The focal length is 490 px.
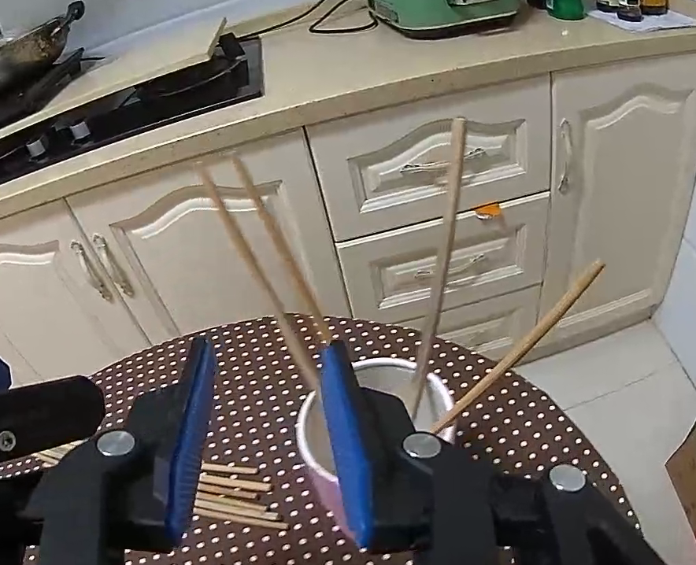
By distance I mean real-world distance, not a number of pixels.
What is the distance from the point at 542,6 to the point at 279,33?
0.58m

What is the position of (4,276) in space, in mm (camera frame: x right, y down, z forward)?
(-639, 3, 746)

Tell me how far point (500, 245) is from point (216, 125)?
1.783ft

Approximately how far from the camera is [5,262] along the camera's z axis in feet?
2.38

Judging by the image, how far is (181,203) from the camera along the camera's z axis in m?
0.71

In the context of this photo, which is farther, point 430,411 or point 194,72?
point 194,72

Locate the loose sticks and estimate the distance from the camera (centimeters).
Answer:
[235, 496], 32.5 centimeters

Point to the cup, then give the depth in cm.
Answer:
(432,405), 25.3 cm

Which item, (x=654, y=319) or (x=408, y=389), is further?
(x=654, y=319)

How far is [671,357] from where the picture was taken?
1.07 m

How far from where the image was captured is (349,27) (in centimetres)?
90.7

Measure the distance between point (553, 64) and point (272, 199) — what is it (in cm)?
49.3

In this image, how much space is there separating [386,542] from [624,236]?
1.04 meters

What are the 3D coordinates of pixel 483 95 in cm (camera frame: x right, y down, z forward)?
(21.2, -27.2, 67.1)

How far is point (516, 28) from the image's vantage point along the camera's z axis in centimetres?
73.1

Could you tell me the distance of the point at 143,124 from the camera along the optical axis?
2.284 feet

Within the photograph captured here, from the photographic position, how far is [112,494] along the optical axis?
0.06 meters

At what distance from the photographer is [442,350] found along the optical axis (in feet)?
1.30

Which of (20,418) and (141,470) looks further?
(20,418)
